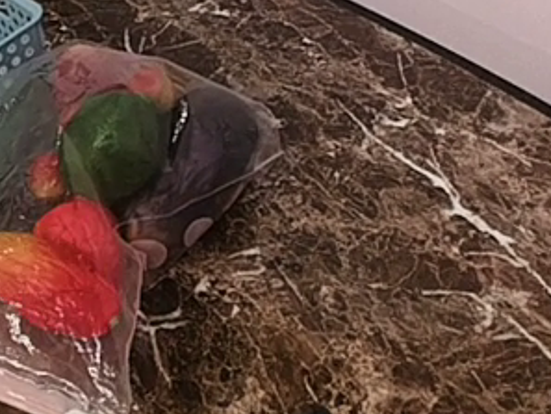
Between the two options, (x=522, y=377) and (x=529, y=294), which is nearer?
(x=522, y=377)

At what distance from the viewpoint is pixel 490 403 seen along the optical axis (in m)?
0.408

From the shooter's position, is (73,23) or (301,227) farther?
(73,23)

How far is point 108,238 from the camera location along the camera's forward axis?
39.7 centimetres

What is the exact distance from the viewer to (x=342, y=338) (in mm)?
434

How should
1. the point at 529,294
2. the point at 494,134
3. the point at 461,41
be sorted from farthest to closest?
the point at 461,41, the point at 494,134, the point at 529,294

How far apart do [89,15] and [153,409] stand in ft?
1.370

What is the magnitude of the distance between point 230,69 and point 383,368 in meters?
0.305

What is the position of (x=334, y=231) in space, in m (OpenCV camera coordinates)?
(0.045, 0.018, 0.483)

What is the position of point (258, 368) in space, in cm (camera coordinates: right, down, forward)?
(-0.8, 10.8, 42.0)

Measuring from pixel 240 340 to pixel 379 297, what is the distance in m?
0.103

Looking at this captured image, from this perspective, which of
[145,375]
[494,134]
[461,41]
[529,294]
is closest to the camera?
[145,375]

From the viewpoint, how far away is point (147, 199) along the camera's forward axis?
441 mm

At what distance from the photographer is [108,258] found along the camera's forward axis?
0.390m

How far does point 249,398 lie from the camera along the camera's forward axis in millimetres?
408

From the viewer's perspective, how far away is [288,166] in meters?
0.515

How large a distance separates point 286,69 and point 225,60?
59mm

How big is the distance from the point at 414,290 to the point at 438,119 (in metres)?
0.168

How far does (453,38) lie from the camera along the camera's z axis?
0.605 metres

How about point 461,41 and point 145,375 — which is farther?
point 461,41

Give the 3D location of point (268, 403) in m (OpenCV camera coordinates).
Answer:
(-0.001, 0.128, 0.406)

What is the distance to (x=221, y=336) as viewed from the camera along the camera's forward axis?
43.2 cm

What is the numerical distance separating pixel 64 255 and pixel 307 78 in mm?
291
